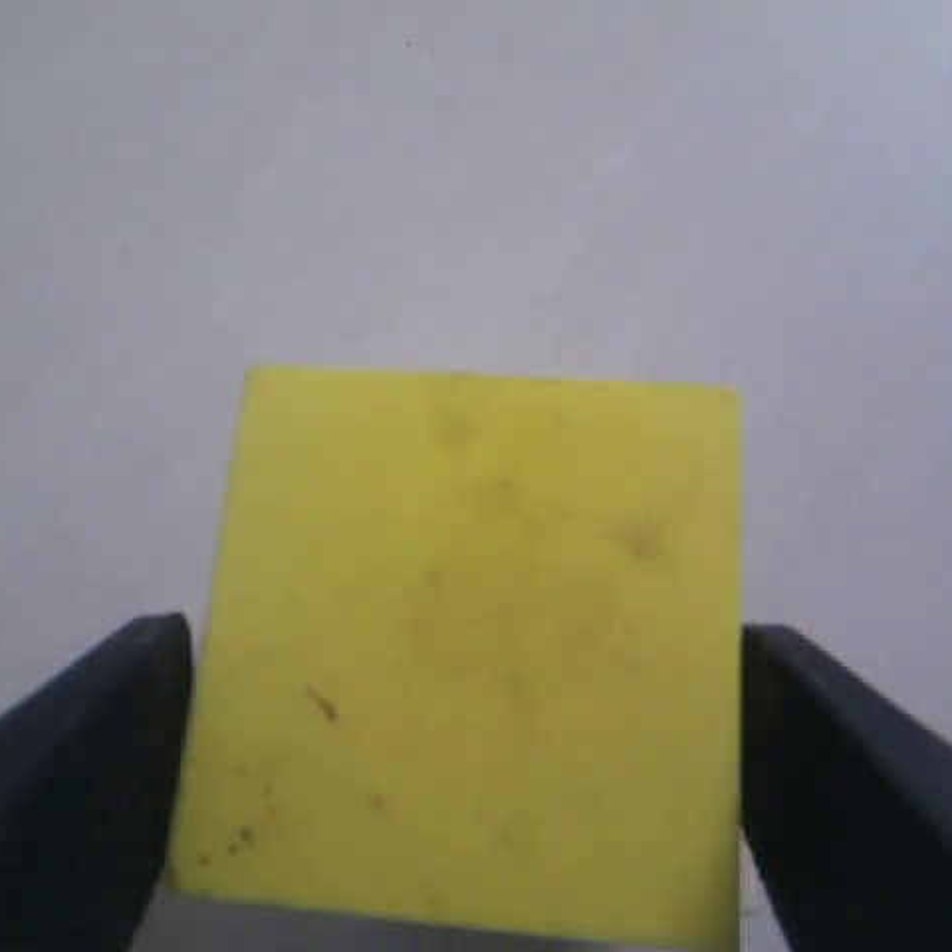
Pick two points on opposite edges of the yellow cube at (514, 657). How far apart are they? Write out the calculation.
Physical size ≈ 5.5 cm
Edges: (205, 642), (738, 669)
Apparent size = √((738 - 205)² + (669 - 642)²) = 534 px
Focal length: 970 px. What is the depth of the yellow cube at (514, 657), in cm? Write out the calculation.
Distance = focal length · physical size / apparent size = 970 · 5.5 / 534 = 10.0 cm
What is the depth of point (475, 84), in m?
0.29
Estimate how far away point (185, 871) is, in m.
0.09
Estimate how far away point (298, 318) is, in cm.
27.1
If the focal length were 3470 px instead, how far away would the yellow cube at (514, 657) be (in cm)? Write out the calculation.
Distance = focal length · physical size / apparent size = 3470 · 5.5 / 534 = 35.7 cm
